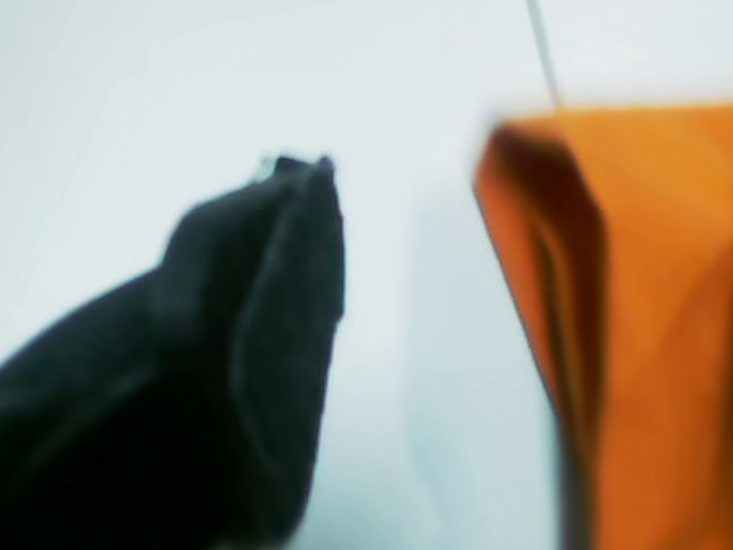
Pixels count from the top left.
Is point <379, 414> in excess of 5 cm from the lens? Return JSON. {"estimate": true}
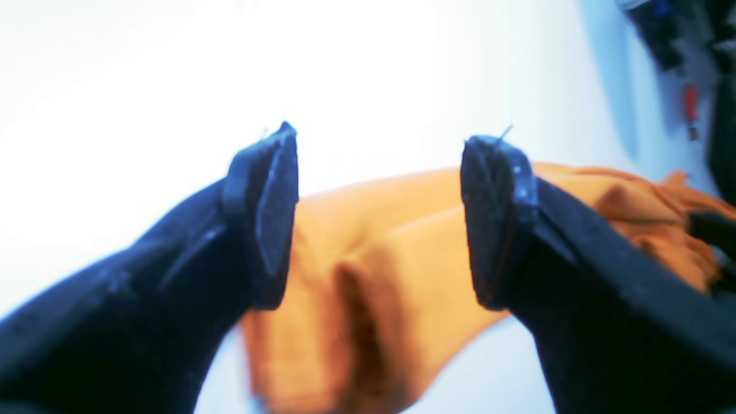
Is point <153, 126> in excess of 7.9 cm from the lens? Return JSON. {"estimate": true}
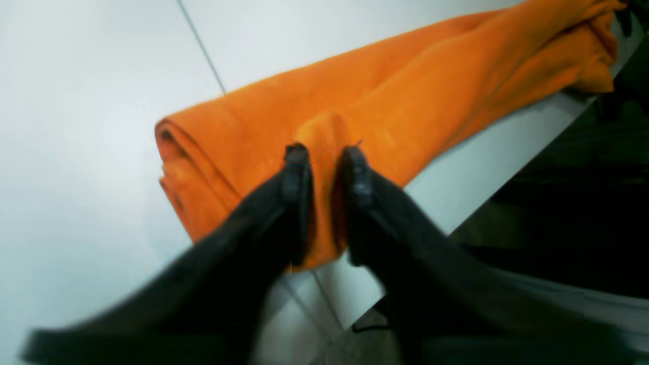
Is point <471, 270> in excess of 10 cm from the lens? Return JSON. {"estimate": false}
